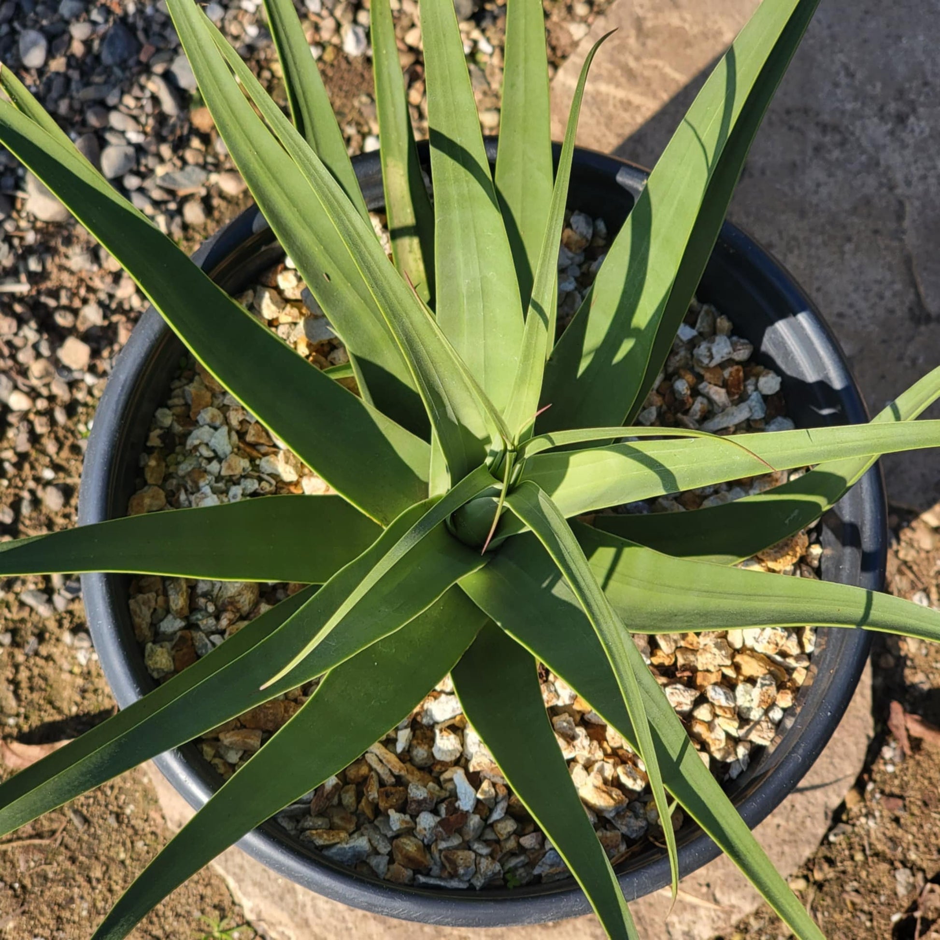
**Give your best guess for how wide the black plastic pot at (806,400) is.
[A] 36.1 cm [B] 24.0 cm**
A

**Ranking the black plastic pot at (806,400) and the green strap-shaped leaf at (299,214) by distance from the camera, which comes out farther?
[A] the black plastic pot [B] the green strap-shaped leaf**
A

